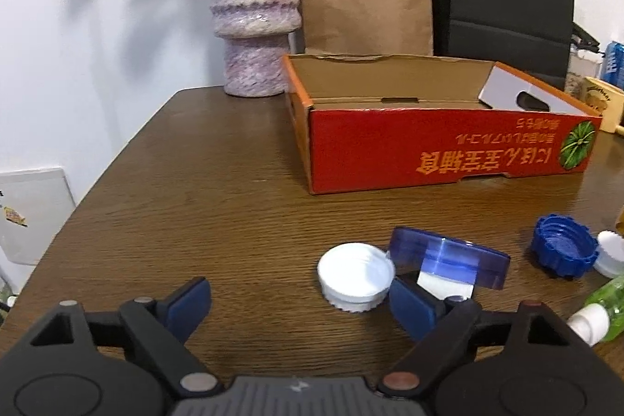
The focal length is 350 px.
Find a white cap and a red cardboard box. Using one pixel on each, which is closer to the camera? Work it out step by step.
White cap: at (356, 272), depth ≈ 17.8 cm
Red cardboard box: at (376, 122), depth ≈ 23.7 cm
Comparison: 17.8 < 23.7
Closer to the camera: white cap
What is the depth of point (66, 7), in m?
0.48
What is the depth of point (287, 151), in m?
0.34
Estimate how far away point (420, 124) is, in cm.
24.2
